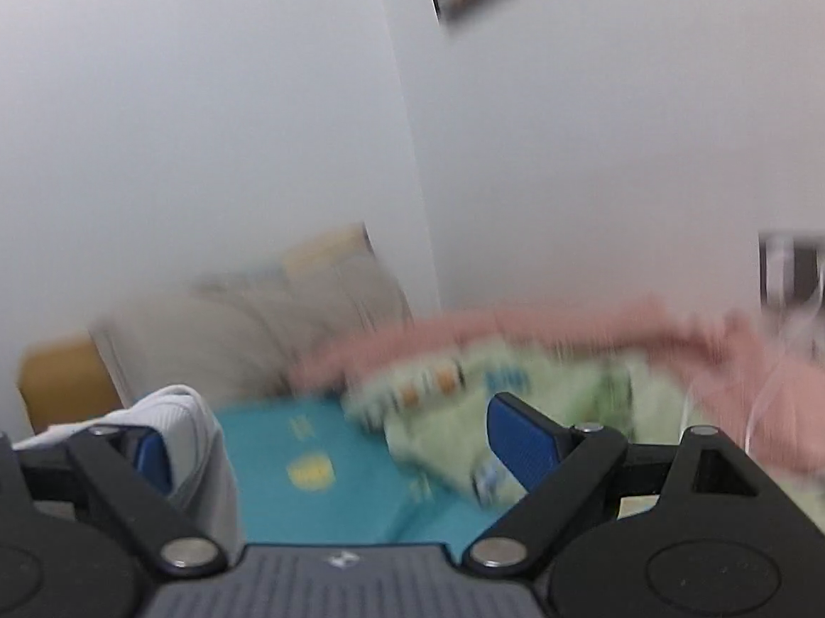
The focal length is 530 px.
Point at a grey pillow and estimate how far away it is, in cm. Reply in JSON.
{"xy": [228, 339], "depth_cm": 105.0}
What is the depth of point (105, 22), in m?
1.128
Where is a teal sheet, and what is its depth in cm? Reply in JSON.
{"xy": [315, 477], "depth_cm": 71.3}
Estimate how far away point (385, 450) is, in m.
0.761
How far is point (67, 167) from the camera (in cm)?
112.6
